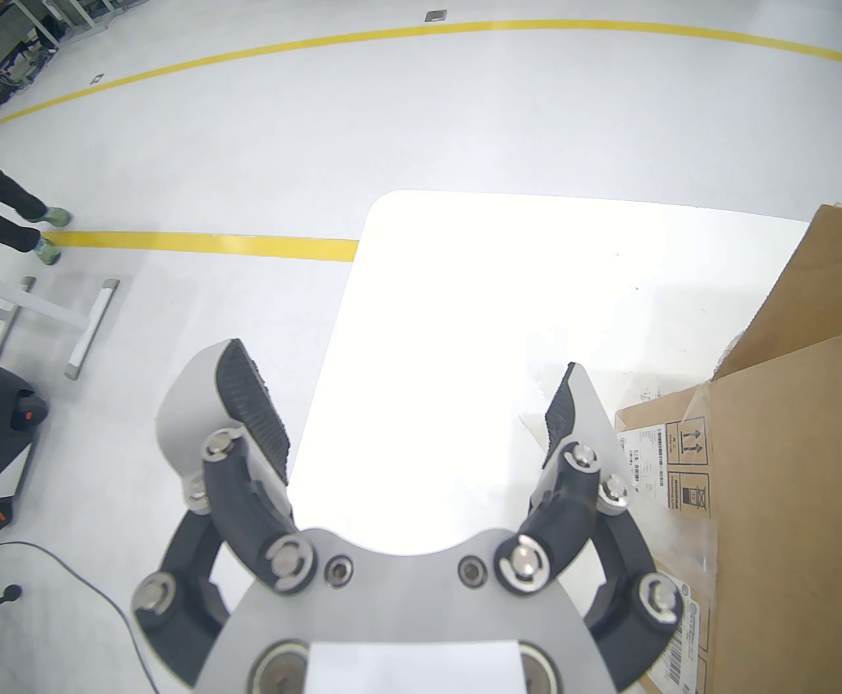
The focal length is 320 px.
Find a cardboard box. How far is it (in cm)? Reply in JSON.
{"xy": [723, 441], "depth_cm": 17.4}
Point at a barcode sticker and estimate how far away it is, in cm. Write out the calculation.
Location: (641, 447)
Endpoints: (641, 428), (644, 493)
Apparent span = √((644 − 641)² + (493 − 428)²) = 65 px
True span ≈ 5.7 cm
Depth = focal length × true span / apparent span = 320 × 5.7 / 65 = 28.1 cm
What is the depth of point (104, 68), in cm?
216.0
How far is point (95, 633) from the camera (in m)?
0.92
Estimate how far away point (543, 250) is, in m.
0.43
